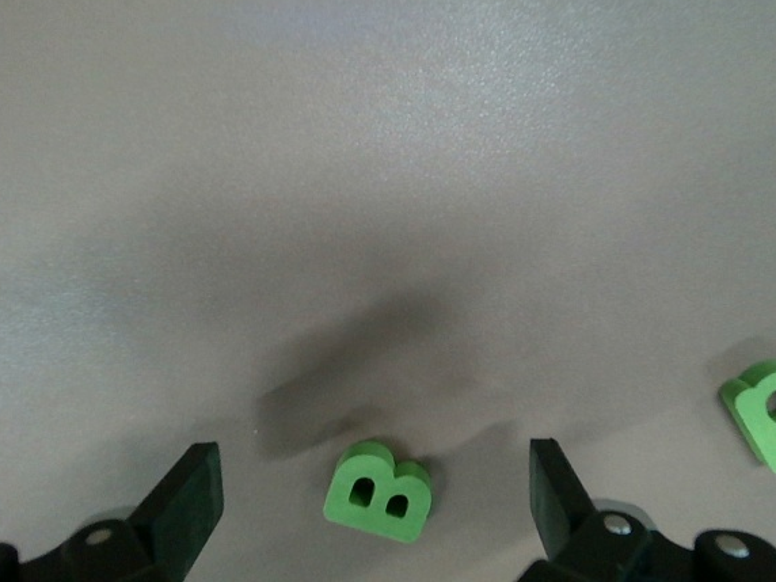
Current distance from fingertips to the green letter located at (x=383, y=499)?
0.015 meters

